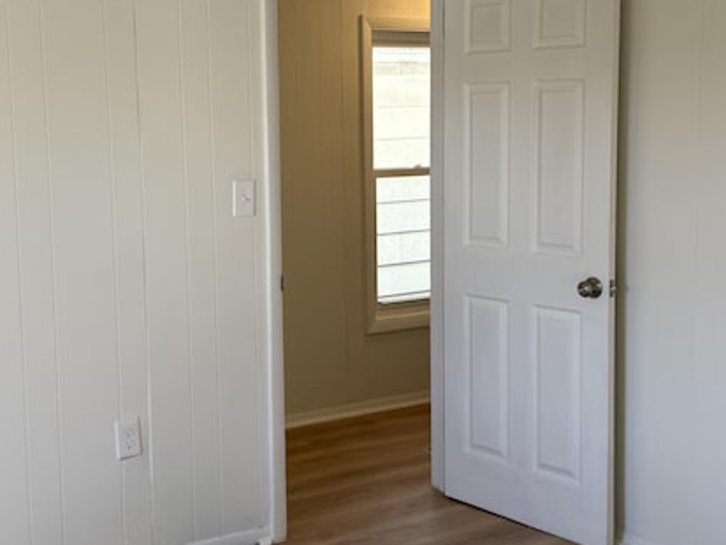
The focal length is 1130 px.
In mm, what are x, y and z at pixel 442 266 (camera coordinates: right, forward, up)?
(307, 4417, 24)

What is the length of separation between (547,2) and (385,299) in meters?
2.28

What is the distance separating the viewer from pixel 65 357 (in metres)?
3.55

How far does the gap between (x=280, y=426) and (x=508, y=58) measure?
5.04 ft

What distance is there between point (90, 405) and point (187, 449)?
39 cm

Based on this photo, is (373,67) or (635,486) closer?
(635,486)

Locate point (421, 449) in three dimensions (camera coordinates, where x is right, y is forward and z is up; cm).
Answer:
(26, 513, -79)

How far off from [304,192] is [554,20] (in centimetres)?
187

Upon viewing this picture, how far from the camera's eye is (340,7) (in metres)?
5.39

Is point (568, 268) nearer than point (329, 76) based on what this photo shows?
Yes

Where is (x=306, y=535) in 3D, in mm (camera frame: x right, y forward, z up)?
(-204, 4132, -948)

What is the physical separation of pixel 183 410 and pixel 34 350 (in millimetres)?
568

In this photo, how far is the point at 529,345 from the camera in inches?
162

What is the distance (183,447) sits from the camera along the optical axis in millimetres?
3826

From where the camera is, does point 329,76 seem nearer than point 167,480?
No

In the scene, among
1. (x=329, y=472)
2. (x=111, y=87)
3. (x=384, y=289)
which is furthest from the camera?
(x=384, y=289)

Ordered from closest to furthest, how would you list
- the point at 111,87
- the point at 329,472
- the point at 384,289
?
the point at 111,87 < the point at 329,472 < the point at 384,289

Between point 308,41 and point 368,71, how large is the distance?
0.36 m

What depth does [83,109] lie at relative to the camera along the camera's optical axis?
3.49m

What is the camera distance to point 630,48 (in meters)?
3.79

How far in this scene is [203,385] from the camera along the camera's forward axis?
12.6ft

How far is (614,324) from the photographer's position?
3.88 meters

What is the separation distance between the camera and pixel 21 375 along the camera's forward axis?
348 centimetres
